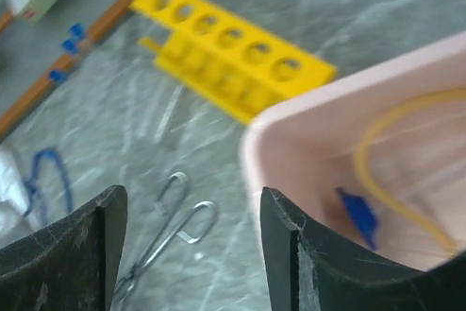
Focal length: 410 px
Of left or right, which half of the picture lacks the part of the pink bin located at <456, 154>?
left

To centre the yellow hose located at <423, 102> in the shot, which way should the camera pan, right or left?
right

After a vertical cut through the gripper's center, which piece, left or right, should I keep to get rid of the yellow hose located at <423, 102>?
left

